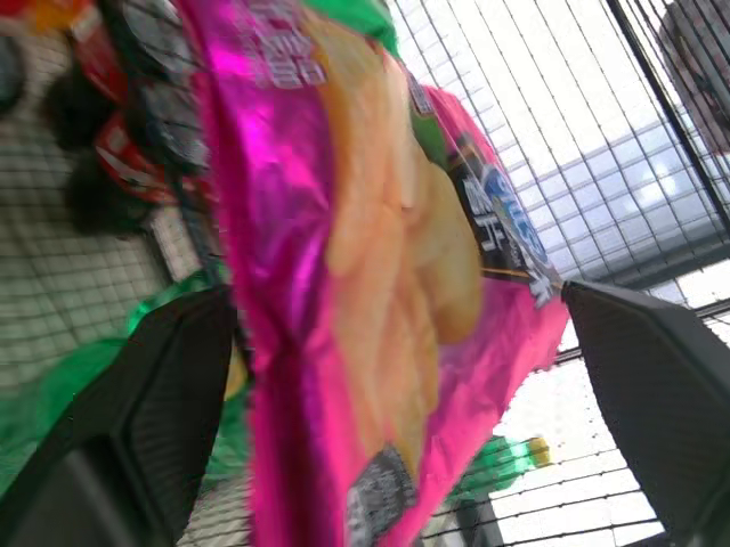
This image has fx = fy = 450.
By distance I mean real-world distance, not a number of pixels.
A straight line from the spot at (275,326) to the spot at (422,184) would be 2.4 inches long.
The camera sees the spot at (492,218) at a depth of 5.8 inches.
The depth of the spot at (714,423) is 2.5 inches.
The distance from the camera to the spot at (221,55) comes out to 3.1 inches.
